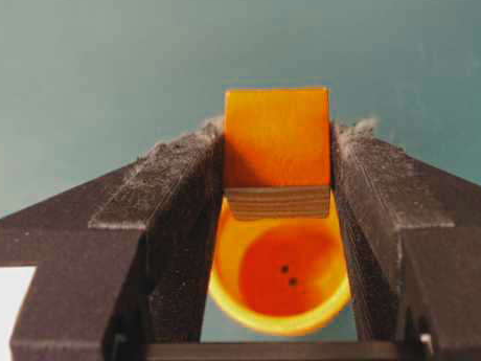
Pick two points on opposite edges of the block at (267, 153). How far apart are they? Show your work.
Physical size ≈ 2.4 cm
Edges: (225, 154), (329, 152)
Size in the image = √((329 − 225)² + (154 − 152)²) = 104 px
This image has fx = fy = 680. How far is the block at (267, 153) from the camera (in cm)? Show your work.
Depth = focal length × physical size ÷ size in the image = 680 × 2.4 ÷ 104 = 15.7 cm
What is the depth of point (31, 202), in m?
0.324
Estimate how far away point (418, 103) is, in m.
0.332
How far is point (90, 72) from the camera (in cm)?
35.3
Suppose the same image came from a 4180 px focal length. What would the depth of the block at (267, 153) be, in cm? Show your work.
Depth = focal length × physical size ÷ size in the image = 4180 × 2.4 ÷ 104 = 96.5 cm
